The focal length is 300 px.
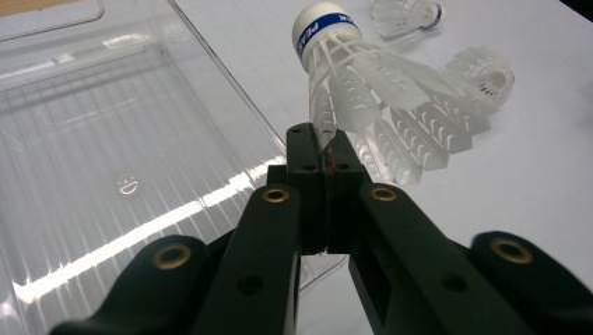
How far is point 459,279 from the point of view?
0.06 metres

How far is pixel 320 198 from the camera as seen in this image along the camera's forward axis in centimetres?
9.0
